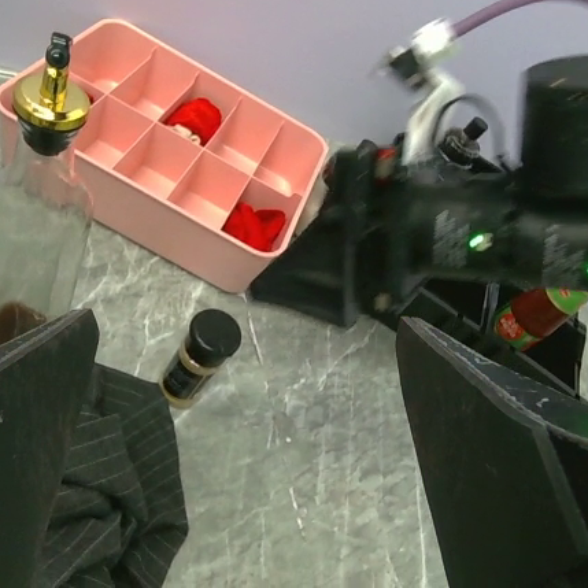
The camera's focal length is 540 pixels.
Question: How far should I advance the hand so its fingertips are level with the black-lidded spice jar located at (x=198, y=352)?
Answer: roughly 120 mm

Question: Is the black-lidded spice jar located at (x=198, y=352) left or right of the gripper, and by how much?
Answer: left by 47 mm

